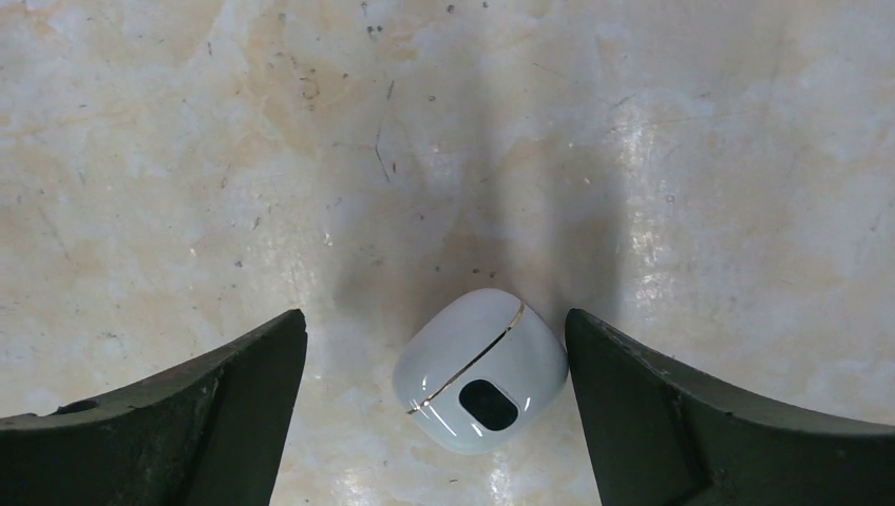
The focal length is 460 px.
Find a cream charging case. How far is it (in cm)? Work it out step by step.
Pixel: (482, 368)
Opposite edges: (420, 426), (538, 318)
Size in pixels = sqrt((538 - 420)^2 + (426 - 318)^2) = 160 px
Real size ≈ 4.9 cm
Distance from the camera = focal length * real size / size in pixels = 460 * 4.9 / 160 = 14.1 cm
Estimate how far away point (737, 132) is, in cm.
13.0
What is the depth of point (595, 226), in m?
0.143
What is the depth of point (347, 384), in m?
0.171
